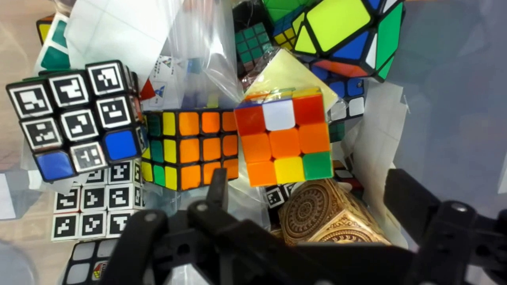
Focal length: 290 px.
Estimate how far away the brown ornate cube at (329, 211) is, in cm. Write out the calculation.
Real size: about 7.6 cm
Endpoints: (278, 212), (368, 211)
Size in pixels = sqrt((368 - 278)^2 + (212 - 211)^2) = 90 px
Depth = focal length * real size / size in pixels = 290 * 7.6 / 90 = 24.5 cm
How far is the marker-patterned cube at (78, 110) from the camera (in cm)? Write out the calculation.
Real size: about 5.5 cm
Endpoints: (68, 70), (94, 171)
Size in pixels = sqrt((94 - 68)^2 + (171 - 70)^2) = 104 px
Depth = focal length * real size / size in pixels = 290 * 5.5 / 104 = 15.3 cm
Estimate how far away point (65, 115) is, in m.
0.151
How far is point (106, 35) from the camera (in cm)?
19.2
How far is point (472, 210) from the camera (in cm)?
11.4
